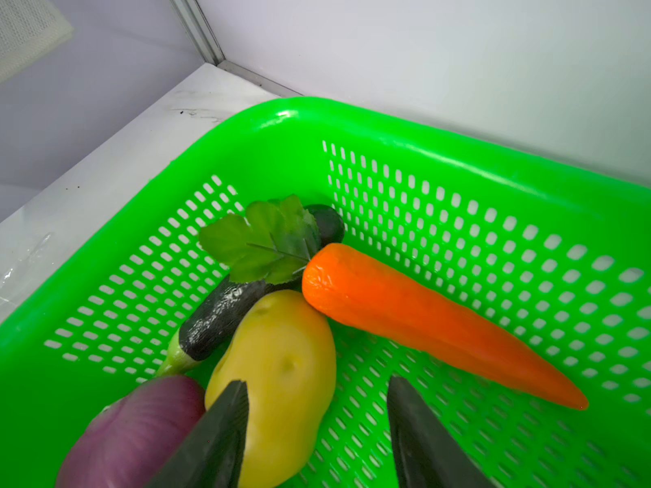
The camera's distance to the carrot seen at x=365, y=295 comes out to 14.4 cm.
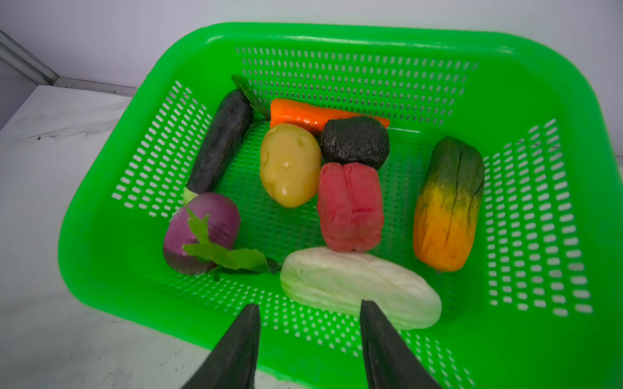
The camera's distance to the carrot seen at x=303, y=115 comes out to 25.0 cm.
